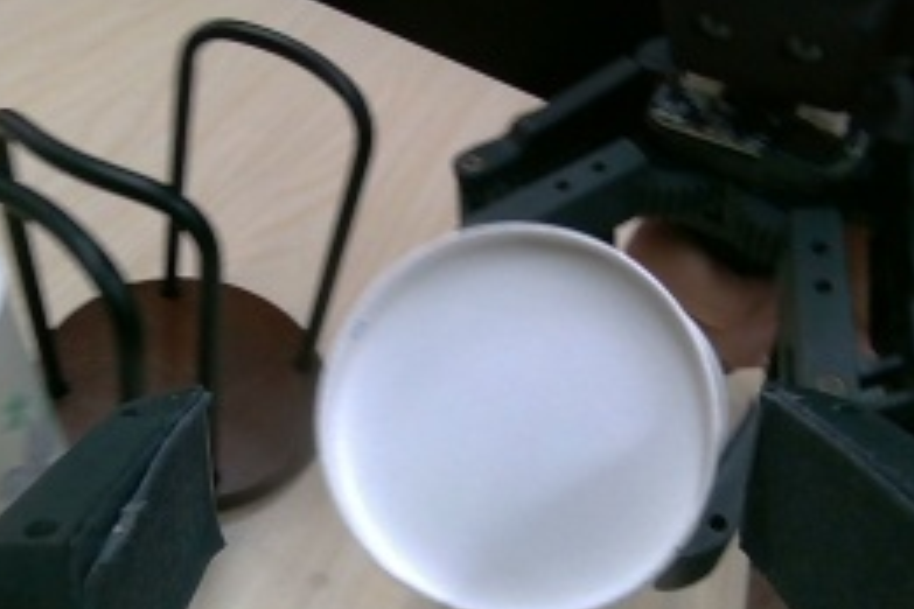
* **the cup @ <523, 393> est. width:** 5.3 centimeters.
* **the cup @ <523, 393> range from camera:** 10.1 centimeters.
